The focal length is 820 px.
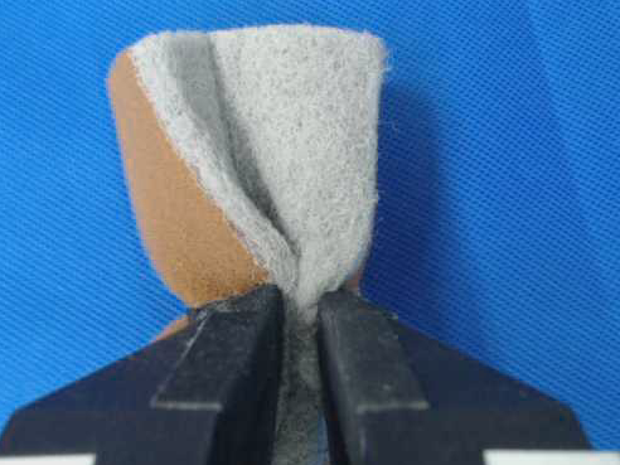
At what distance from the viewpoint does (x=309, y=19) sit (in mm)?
196

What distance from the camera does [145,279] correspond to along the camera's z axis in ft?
0.596

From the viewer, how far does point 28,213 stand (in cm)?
18.4

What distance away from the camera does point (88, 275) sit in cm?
18.1

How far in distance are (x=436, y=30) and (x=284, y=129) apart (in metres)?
0.055

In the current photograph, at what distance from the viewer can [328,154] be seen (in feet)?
0.530

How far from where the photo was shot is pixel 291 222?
0.160m

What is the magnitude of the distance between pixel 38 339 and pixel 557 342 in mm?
115

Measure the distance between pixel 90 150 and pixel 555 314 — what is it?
0.112m

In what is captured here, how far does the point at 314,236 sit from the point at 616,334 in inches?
3.00

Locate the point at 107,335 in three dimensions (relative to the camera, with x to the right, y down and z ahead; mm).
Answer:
(-45, 23, 180)

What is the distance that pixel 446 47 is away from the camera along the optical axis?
0.196 meters

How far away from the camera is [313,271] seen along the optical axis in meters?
0.155

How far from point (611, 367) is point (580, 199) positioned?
0.127ft

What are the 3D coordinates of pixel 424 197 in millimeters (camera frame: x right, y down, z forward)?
(26, -8, 188)

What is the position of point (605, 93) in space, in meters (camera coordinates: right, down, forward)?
(0.070, -0.033, 0.195)

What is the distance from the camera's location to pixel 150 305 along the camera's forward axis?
181mm

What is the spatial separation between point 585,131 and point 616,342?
4.9cm
